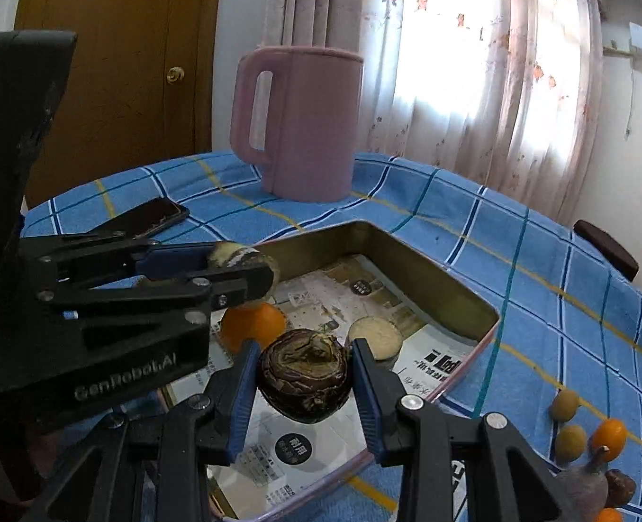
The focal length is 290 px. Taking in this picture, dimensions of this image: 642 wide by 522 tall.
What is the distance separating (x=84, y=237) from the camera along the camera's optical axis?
118 millimetres

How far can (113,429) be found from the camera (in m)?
0.05

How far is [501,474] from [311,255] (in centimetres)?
21.1

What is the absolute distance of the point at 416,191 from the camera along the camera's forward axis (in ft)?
1.33

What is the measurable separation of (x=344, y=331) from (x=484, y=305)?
102mm

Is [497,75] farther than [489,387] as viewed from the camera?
Yes

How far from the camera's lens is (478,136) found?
1.14 meters

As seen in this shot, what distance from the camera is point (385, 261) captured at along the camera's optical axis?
25.0cm

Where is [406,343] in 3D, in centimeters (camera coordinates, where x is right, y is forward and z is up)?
(6.3, 19.9, -5.9)

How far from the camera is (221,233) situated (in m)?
0.29

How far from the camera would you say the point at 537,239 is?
12.24 inches

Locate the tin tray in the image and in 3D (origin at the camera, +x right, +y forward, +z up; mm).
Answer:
[465,293], at (104, 189, -22)

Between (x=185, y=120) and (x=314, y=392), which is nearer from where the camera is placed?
(x=314, y=392)

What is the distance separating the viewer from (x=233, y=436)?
0.216ft

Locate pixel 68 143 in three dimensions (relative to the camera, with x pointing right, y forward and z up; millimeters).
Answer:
(-837, 639, 409)

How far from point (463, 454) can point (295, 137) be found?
36.7 centimetres

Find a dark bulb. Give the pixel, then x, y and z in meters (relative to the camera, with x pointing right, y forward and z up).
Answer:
[305, 381], at (-0.005, 0.097, -0.043)

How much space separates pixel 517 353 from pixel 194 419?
0.794 ft

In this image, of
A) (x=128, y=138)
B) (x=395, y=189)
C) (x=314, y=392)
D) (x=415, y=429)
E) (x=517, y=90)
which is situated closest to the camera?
(x=415, y=429)

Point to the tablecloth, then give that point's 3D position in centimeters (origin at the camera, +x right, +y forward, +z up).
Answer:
(536, 277), at (27.4, 29.4, -1.7)
